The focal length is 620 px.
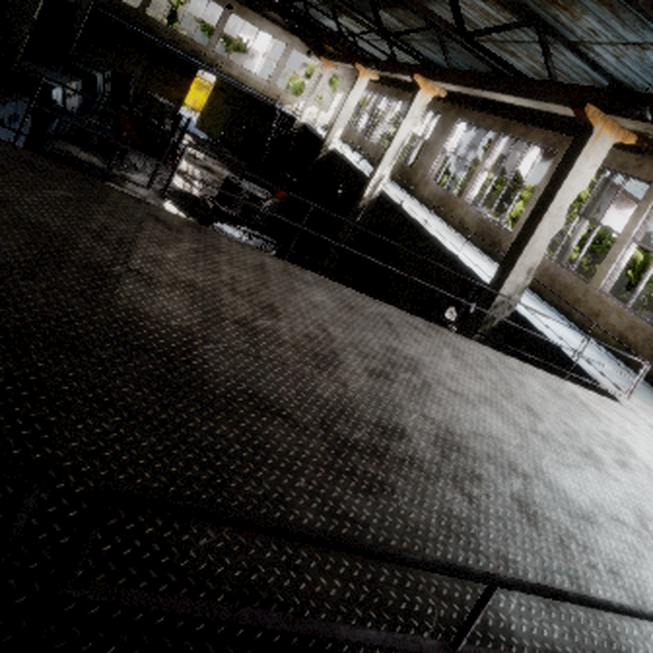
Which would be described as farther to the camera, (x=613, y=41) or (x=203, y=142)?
(x=203, y=142)

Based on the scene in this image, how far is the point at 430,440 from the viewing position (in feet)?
13.8

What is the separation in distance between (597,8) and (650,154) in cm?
376

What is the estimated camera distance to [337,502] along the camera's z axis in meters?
3.09

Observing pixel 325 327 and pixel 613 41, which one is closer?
pixel 325 327

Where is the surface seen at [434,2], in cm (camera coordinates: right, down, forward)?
(308, -923, 1666)

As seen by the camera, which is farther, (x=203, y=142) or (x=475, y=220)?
(x=203, y=142)

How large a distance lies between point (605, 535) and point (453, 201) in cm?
1793

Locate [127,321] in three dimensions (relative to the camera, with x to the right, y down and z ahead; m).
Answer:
(-1.10, -0.05, 3.76)

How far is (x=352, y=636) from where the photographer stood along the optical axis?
5.85 feet

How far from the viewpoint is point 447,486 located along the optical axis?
3.74 meters

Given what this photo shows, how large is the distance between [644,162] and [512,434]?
10611mm

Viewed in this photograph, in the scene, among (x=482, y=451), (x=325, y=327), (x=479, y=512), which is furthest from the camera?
(x=325, y=327)

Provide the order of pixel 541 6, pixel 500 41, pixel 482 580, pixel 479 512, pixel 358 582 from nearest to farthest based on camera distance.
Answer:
1. pixel 482 580
2. pixel 358 582
3. pixel 479 512
4. pixel 541 6
5. pixel 500 41

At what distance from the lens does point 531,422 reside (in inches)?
220

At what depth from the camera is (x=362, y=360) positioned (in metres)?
4.97

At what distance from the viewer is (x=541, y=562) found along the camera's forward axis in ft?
11.3

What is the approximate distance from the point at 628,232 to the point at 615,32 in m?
4.16

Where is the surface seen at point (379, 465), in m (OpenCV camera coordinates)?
(0.32, 0.77, 3.60)

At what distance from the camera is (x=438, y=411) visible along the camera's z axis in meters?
4.76

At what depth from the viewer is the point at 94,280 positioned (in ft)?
13.2

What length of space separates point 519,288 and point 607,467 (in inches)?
233

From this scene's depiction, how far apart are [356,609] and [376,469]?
108cm
